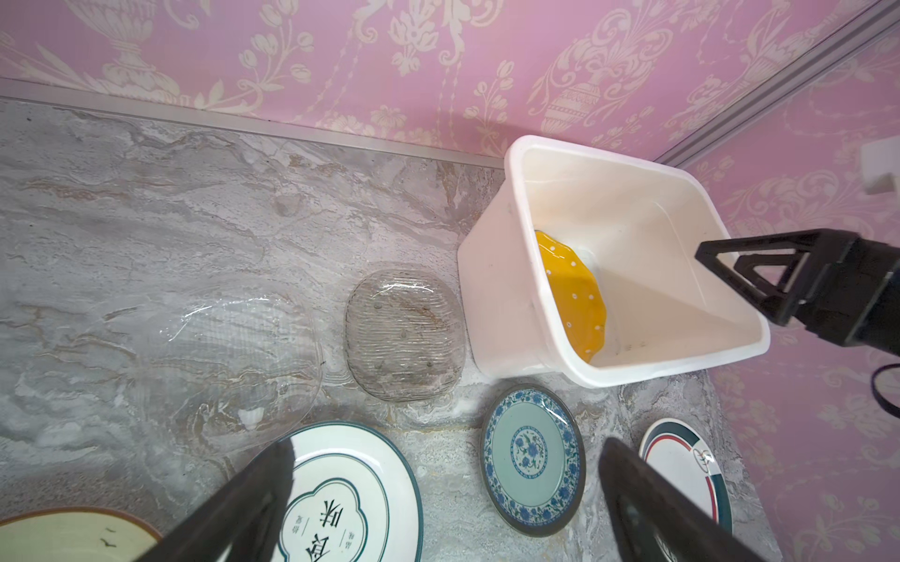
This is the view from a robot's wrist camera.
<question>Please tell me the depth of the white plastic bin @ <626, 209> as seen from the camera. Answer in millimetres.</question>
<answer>489 millimetres.</answer>
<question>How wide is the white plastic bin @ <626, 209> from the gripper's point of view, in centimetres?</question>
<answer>23.6 centimetres.</answer>
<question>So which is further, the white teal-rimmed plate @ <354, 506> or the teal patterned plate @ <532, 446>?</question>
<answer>The teal patterned plate.</answer>
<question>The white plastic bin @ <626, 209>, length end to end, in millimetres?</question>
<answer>353 millimetres.</answer>
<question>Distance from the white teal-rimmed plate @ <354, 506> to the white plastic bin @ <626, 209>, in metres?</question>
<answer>0.512 metres.</answer>
